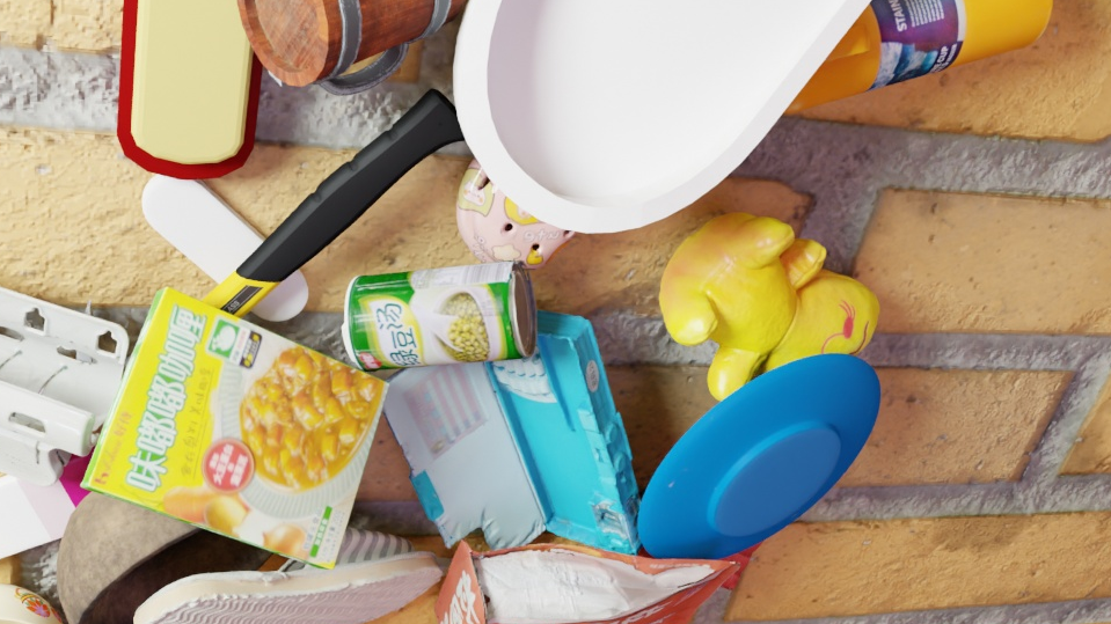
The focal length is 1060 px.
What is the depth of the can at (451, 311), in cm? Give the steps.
Endpoints: (341, 325), (537, 309)
True span: about 13.3 cm
Span in the image = sqrt((537 - 341)^2 + (325 - 309)^2) = 197 px
Depth = focal length * true span / span in the image = 1060 * 13.3 / 197 = 71.6 cm
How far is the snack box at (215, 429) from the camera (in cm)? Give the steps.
Endpoints: (118, 390), (363, 474)
True span: about 16.6 cm
Span in the image = sqrt((363 - 118)^2 + (474 - 390)^2) = 259 px
Depth = focal length * true span / span in the image = 1060 * 16.6 / 259 = 67.9 cm
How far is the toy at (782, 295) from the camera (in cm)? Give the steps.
Endpoints: (675, 342), (855, 279)
True span: about 14.4 cm
Span in the image = sqrt((855 - 675)^2 + (342 - 279)^2) = 191 px
Depth = focal length * true span / span in the image = 1060 * 14.4 / 191 = 79.9 cm
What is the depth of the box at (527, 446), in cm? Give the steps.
Endpoints: (392, 432), (626, 432)
True span: about 18.0 cm
Span in the image = 626 - 392 = 234 px
Depth = focal length * true span / span in the image = 1060 * 18.0 / 234 = 81.5 cm
